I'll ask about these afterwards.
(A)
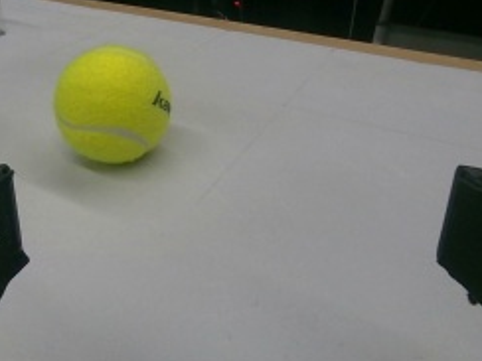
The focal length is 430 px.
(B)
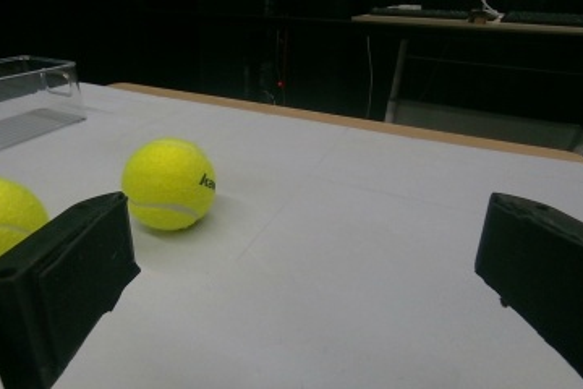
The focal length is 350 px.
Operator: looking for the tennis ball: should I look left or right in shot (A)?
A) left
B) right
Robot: A) left
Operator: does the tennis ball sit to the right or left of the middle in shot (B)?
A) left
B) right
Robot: A) left
